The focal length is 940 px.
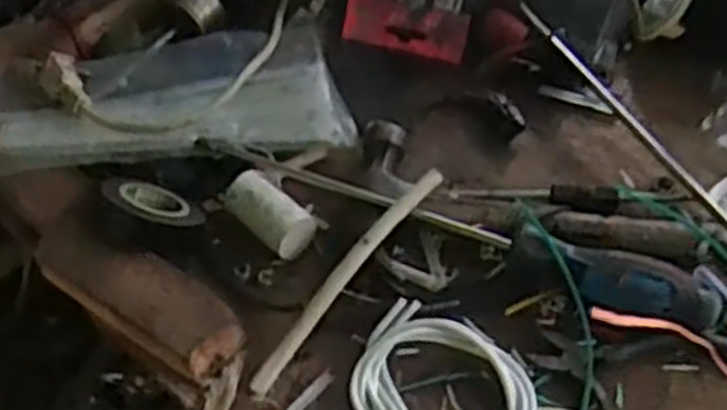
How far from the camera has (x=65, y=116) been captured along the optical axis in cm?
57.8

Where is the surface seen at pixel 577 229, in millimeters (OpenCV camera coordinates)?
(120, 14, 526)

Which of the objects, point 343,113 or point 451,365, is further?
point 343,113

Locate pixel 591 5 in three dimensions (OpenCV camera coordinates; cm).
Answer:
(14.8, -13.0, 61.7)

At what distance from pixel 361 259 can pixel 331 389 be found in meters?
0.073

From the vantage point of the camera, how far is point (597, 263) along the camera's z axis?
1.630 feet

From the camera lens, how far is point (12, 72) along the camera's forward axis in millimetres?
603

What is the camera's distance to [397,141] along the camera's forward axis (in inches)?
22.66

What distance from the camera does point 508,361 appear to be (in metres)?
0.493

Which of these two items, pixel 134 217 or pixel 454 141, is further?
pixel 454 141

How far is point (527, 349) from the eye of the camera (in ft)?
1.648

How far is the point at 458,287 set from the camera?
1.743ft

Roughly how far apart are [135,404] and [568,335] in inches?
15.96

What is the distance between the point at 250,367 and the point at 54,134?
0.633 ft

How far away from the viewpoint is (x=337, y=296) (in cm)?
51.3

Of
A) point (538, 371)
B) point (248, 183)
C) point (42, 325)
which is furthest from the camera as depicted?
point (42, 325)

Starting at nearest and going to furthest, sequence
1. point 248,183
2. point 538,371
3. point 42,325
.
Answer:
1. point 538,371
2. point 248,183
3. point 42,325

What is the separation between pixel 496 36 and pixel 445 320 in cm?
21.3

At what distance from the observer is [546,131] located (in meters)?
0.597

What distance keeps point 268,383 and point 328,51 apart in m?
0.240

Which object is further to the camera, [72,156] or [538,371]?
[72,156]

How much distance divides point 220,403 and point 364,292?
10.1 cm

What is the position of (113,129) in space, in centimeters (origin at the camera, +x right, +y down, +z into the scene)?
(-15.2, -4.5, 57.0)
